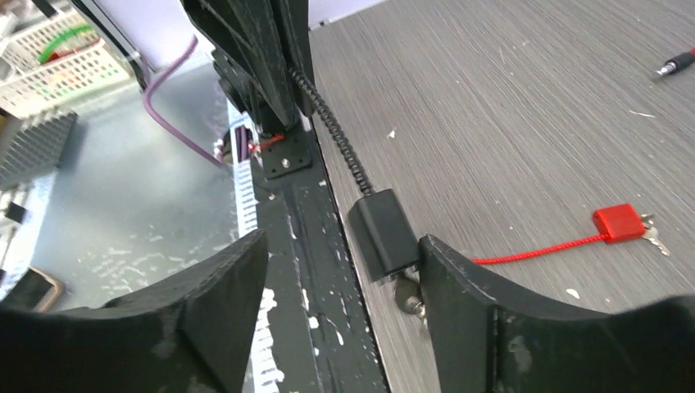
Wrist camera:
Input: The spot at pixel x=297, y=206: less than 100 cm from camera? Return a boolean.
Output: true
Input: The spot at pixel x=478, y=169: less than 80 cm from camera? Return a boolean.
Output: true
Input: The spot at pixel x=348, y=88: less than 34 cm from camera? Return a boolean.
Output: false
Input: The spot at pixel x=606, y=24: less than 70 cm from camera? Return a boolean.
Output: true
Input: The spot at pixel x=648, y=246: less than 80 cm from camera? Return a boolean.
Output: true
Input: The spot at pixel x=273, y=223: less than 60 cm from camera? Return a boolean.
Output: true
